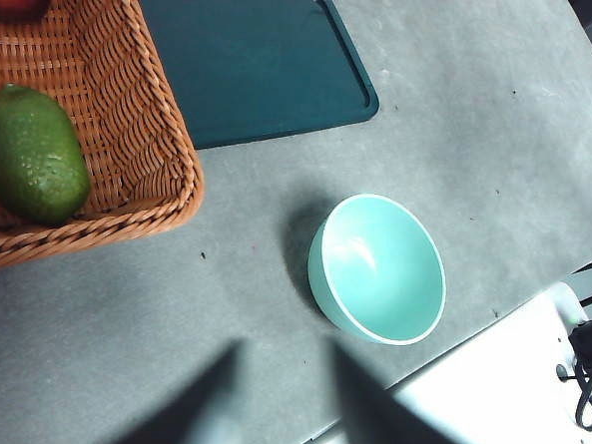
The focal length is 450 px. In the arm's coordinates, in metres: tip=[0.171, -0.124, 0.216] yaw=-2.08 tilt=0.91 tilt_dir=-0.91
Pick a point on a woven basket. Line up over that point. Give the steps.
Woven basket: pixel (149, 150)
Going straight down, the gripper lands at: (147, 414)
Error right in the image ≈ -0.028 m
Error up in the image ≈ 0.159 m
Image right, in the arm's axes = (cos(yaw), sin(yaw)) = (cos(-2.08), sin(-2.08)) = (-0.487, -0.873)
Image up, in the arm's axes = (-sin(yaw), cos(yaw)) = (0.873, -0.487)
Move = error right × image right + error up × image up = -0.028 × (-0.487, -0.873) + 0.159 × (0.873, -0.487) = (0.152, -0.053) m
Goal = tip + move = (0.171, -0.124) + (0.152, -0.053) = (0.323, -0.177) m
Length of the move = √(0.152² + (-0.053)²) = 0.161 m
Lined up already (within 0.02 m)? 0.161 ≥ 0.02, so no
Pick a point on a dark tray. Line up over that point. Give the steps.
Dark tray: pixel (258, 69)
Going straight down, the gripper lands at: (147, 414)
Error right in the image ≈ 0.058 m
Error up in the image ≈ 0.299 m
Image right, in the arm's axes = (cos(yaw), sin(yaw)) = (cos(-2.08), sin(-2.08)) = (-0.487, -0.873)
Image up, in the arm's axes = (-sin(yaw), cos(yaw)) = (0.873, -0.487)
Move = error right × image right + error up × image up = 0.058 × (-0.487, -0.873) + 0.299 × (0.873, -0.487) = (0.233, -0.196) m
Goal = tip + move = (0.171, -0.124) + (0.233, -0.196) = (0.404, -0.320) m
Length of the move = √(0.233² + (-0.196)²) = 0.304 m
Lined up already (within 0.02 m)? 0.304 ≥ 0.02, so no
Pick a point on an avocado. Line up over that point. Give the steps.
Avocado: pixel (30, 154)
Going straight down, the gripper lands at: (147, 414)
Error right in the image ≈ -0.090 m
Error up in the image ≈ 0.125 m
Image right, in the arm's axes = (cos(yaw), sin(yaw)) = (cos(-2.08), sin(-2.08)) = (-0.487, -0.873)
Image up, in the arm's axes = (-sin(yaw), cos(yaw)) = (0.873, -0.487)
Move = error right × image right + error up × image up = -0.090 × (-0.487, -0.873) + 0.125 × (0.873, -0.487) = (0.153, 0.018) m
Goal = tip + move = (0.171, -0.124) + (0.153, 0.018) = (0.324, -0.106) m
Length of the move = √(0.153² + 0.018²) = 0.154 m
Lined up already (within 0.02 m)? 0.154 ≥ 0.02, so no
